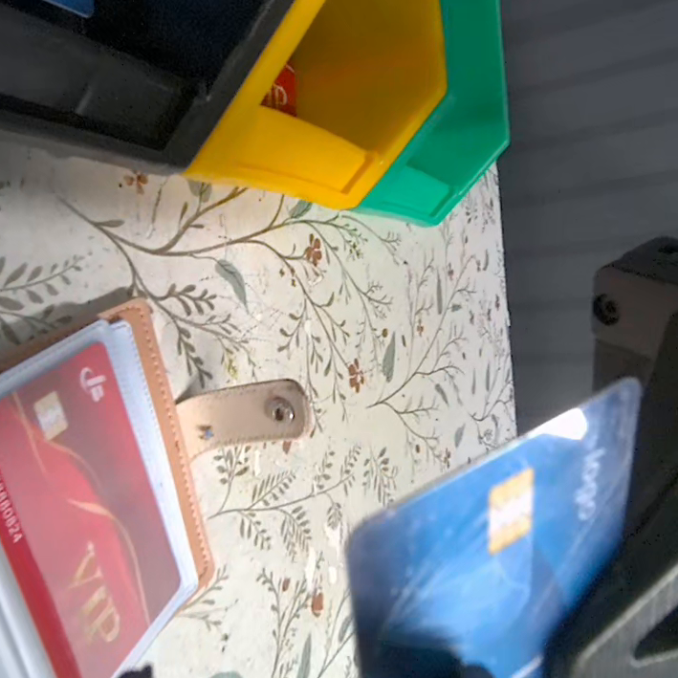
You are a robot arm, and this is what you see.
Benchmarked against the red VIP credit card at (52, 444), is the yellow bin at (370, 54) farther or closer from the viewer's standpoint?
farther

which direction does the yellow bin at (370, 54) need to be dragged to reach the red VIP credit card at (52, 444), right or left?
left

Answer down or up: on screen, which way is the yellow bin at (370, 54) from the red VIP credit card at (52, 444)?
up

